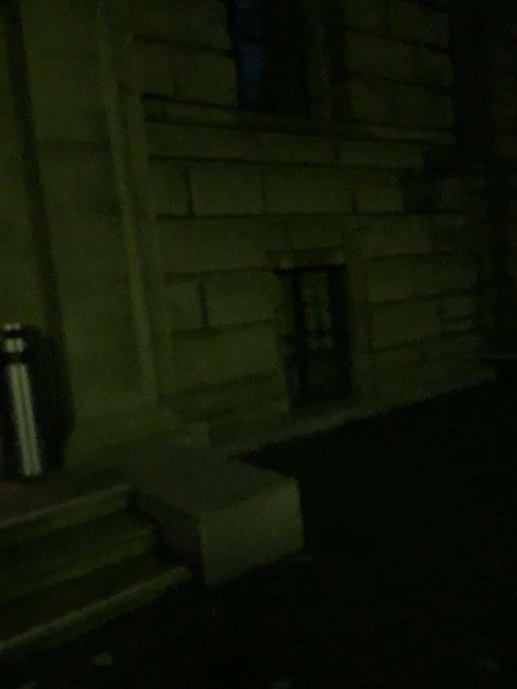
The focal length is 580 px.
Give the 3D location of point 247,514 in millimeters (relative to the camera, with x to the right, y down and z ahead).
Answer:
(-52, 966, 3188)

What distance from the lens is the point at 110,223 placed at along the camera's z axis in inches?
175

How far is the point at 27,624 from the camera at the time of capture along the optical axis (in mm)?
2732

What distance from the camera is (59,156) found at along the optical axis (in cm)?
422

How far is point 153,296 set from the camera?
498 cm

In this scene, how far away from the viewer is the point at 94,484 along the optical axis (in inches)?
144

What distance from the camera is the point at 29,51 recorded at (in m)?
4.14

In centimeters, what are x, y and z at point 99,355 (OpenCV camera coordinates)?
(-118, 14, 438)

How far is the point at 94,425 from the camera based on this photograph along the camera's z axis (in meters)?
4.32

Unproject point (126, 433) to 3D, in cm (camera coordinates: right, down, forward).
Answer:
(-101, 75, 452)

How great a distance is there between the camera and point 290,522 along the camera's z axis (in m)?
3.38

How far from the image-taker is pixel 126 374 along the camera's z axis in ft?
15.1

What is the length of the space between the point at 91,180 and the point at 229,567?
9.51 ft

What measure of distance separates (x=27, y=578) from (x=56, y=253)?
223cm
